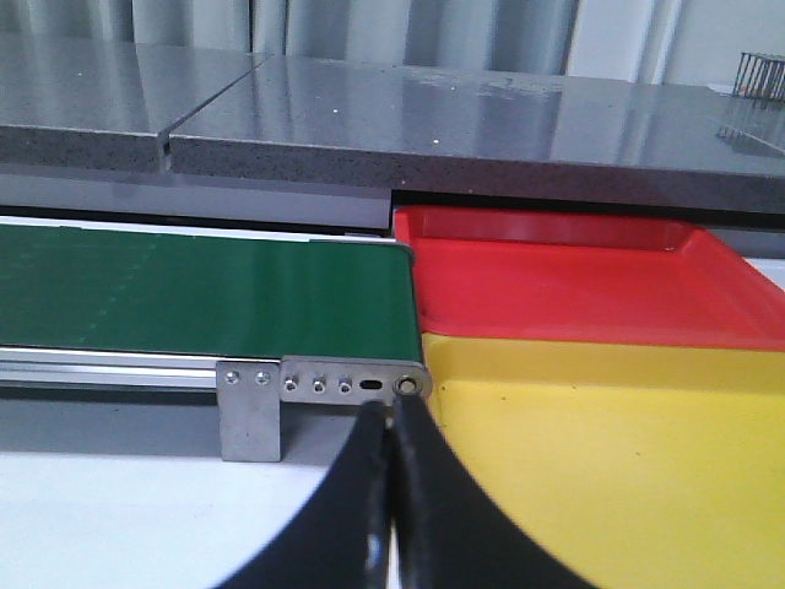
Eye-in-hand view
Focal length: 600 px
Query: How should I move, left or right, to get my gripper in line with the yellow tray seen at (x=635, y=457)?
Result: right
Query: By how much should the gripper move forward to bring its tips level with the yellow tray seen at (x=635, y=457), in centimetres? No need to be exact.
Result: 21
